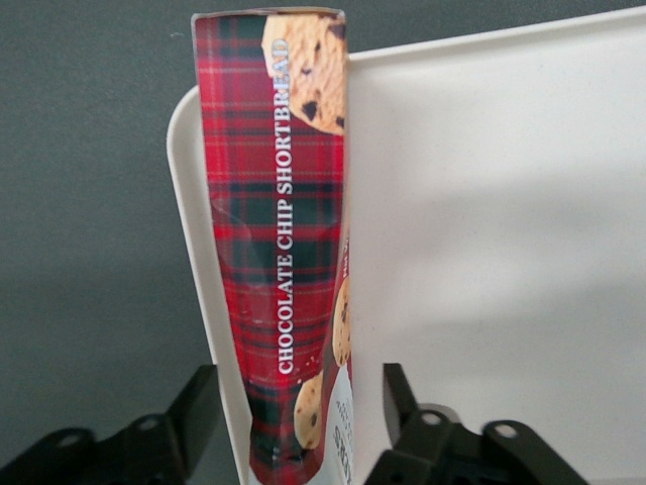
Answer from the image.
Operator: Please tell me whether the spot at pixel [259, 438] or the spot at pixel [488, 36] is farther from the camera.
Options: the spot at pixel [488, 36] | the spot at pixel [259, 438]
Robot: the spot at pixel [488, 36]
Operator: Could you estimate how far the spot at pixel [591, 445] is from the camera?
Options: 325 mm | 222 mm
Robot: 222 mm
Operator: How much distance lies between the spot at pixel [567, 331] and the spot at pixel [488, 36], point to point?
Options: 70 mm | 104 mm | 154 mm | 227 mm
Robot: 154 mm
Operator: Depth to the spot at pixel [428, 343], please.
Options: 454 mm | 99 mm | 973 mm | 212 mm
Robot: 212 mm
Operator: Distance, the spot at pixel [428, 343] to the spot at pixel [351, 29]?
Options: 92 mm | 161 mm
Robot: 161 mm
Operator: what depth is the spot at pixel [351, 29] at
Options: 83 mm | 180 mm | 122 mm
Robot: 180 mm
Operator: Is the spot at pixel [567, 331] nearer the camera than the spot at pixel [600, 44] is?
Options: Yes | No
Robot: No
